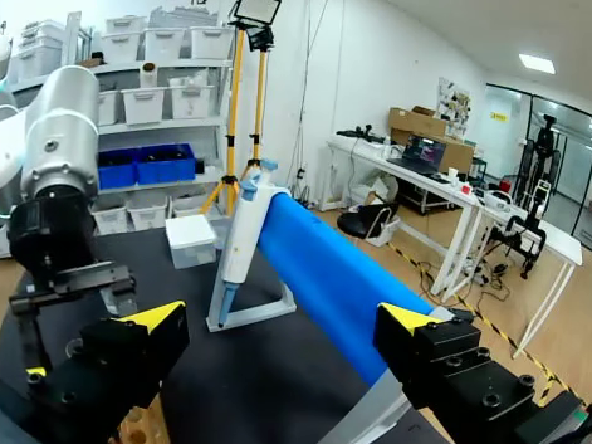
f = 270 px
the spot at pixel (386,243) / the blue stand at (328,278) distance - 2295 mm
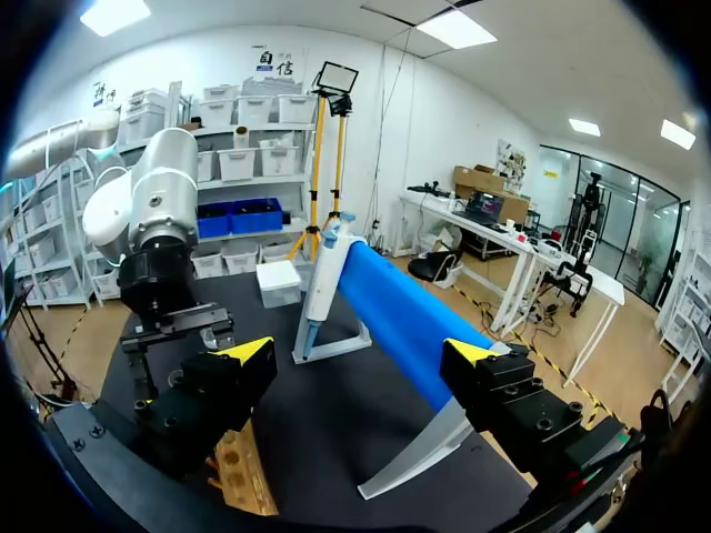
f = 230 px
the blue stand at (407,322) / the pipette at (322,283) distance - 127 mm
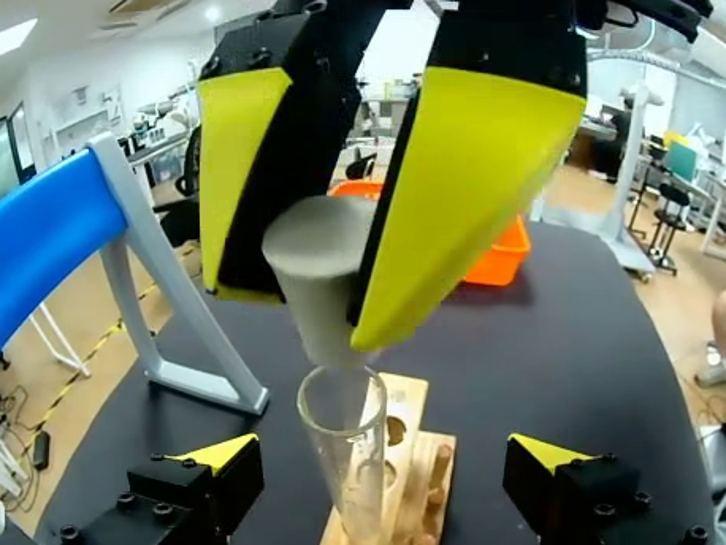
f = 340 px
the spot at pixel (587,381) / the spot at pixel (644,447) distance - 104 mm
